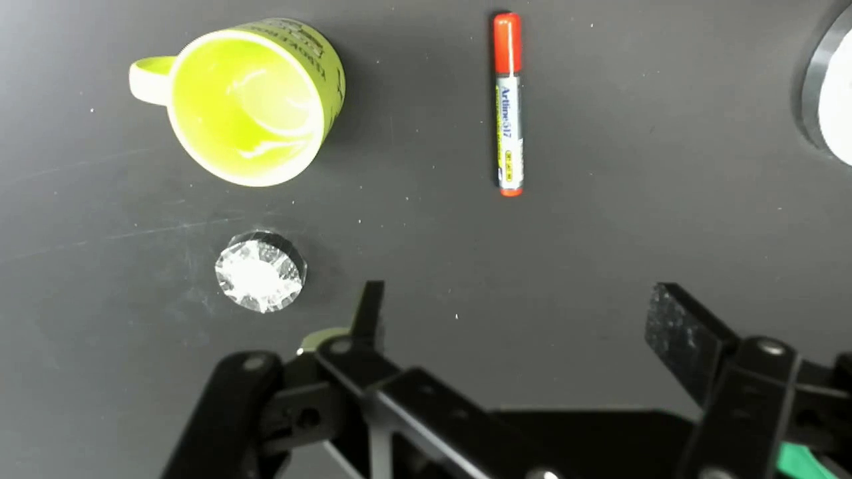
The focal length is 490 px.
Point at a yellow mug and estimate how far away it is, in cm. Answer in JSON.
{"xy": [249, 88], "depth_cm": 34.7}
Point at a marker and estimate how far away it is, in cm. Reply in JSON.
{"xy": [507, 20], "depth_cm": 32.2}
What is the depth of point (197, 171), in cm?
38.8
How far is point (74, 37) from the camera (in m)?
0.34
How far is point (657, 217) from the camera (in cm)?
41.1
